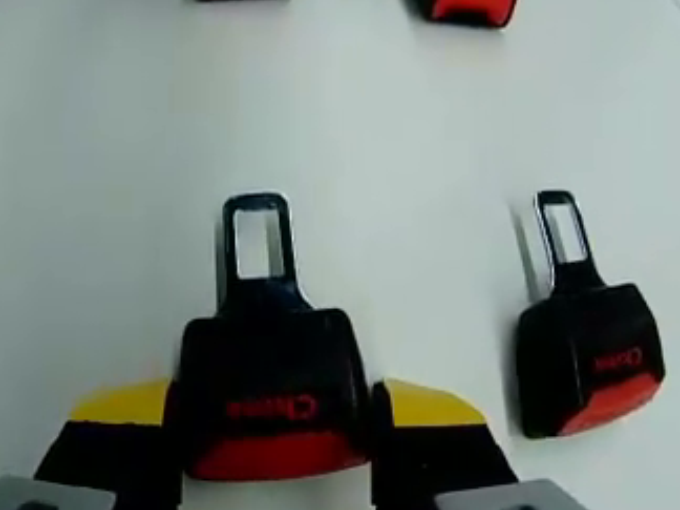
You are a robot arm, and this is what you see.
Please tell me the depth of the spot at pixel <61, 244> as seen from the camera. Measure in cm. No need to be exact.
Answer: Approximately 14 centimeters
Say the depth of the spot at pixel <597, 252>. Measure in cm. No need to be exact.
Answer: Approximately 17 centimeters
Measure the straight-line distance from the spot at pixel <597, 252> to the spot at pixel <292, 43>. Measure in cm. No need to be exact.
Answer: Approximately 17 centimeters
